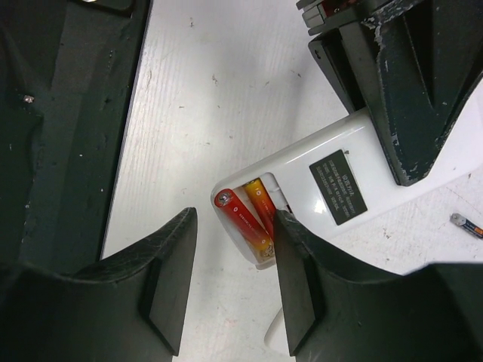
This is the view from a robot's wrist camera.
Q: Euclidean distance, fingertips → the black label? Give it in cm. No need to be exact. Tell me briefly.
A: About 5cm straight-line.
Q: From this vantage point, how far off is the battery @ column 257, row 194? Give it in cm. No need to be exact. Tell me briefly.
A: 15cm from the camera.
Q: need to line the fingers up with the battery @ column 257, row 194, which way, left or right? Tell me briefly.
A: I'm going with right.
